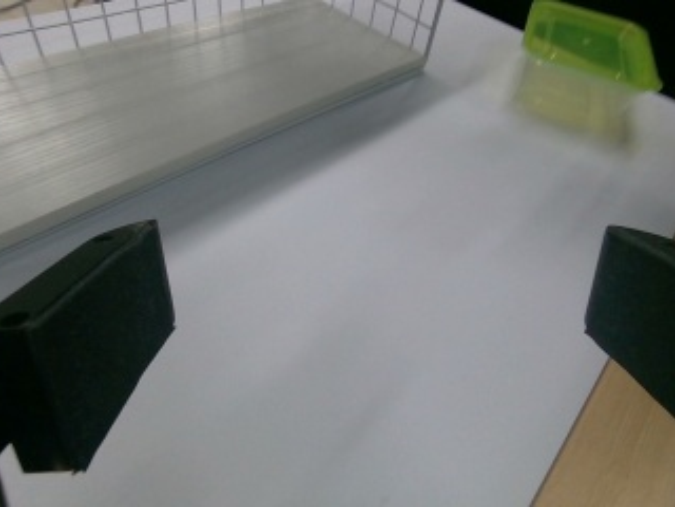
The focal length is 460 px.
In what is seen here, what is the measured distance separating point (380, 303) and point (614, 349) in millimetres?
159

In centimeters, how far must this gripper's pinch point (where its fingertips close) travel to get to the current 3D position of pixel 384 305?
13.2

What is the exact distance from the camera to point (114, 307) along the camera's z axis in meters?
0.076

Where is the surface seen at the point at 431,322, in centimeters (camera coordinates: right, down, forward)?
(4.9, 3.6, 23.8)

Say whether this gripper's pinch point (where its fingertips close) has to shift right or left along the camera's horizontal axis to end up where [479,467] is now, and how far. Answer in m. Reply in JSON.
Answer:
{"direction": "right", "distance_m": 0.048}

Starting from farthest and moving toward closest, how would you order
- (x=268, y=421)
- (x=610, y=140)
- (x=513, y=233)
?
(x=610, y=140) → (x=513, y=233) → (x=268, y=421)

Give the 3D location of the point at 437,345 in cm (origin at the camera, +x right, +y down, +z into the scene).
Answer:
(5.1, 4.6, 23.0)

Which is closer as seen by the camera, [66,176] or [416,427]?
[416,427]

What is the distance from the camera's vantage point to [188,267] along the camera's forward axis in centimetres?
24.0

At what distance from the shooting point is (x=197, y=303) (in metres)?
0.226

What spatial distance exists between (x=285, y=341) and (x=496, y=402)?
104mm

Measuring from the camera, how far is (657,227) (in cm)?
31.6

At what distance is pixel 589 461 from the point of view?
20.4 cm

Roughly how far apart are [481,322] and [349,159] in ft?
0.475

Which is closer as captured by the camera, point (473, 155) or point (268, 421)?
point (268, 421)

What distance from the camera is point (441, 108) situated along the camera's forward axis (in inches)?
15.00

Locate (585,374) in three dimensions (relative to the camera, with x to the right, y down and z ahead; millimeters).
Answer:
(127, 62, 230)

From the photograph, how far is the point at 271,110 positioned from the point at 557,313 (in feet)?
0.741

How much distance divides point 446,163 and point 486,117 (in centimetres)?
8.5

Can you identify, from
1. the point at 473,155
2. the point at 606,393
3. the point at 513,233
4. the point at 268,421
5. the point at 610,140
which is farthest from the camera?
the point at 610,140

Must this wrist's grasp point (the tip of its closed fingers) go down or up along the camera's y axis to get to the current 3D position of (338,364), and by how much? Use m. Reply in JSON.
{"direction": "down", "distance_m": 0.046}

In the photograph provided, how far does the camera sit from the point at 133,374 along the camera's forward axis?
0.081 meters

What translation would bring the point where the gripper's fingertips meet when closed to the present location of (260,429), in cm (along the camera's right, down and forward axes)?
(-4.5, 6.7, 7.8)

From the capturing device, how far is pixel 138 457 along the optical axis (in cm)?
17.7

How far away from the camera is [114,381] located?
0.075m

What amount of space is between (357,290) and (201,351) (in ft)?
0.279
